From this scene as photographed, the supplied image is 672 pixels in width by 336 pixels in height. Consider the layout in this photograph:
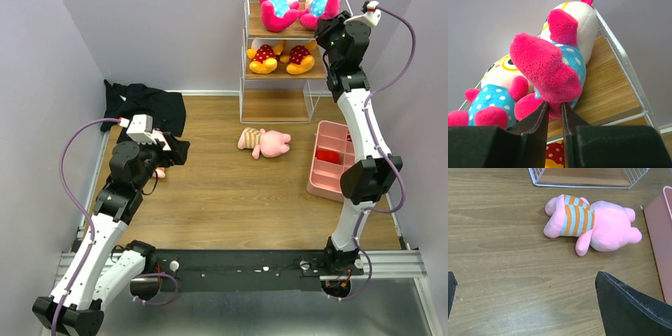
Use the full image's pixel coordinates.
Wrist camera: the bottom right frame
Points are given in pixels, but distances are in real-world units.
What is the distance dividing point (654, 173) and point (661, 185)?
1.95 inches

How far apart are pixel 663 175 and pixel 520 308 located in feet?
2.243

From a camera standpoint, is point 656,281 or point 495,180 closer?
point 495,180

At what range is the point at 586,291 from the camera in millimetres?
518

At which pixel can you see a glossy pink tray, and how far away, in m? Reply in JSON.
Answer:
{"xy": [663, 226], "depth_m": 0.638}

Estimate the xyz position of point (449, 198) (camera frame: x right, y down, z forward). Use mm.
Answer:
(-212, -104, 467)

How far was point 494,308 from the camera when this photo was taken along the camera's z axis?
1.368ft

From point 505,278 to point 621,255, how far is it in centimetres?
29.0

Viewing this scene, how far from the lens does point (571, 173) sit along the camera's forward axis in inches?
25.11

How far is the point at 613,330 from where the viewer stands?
0.399ft

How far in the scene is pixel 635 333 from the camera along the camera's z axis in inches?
3.82

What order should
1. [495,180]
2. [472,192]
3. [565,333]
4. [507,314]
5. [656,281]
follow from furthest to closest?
[656,281], [495,180], [472,192], [565,333], [507,314]

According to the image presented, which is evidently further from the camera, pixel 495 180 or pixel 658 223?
pixel 658 223

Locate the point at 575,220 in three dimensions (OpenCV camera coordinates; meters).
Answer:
(0.029, -0.061, 0.498)

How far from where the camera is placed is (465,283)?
0.412 meters

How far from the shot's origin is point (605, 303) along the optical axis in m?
0.136

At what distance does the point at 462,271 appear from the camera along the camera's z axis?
0.418 metres

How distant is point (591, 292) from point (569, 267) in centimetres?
6.7
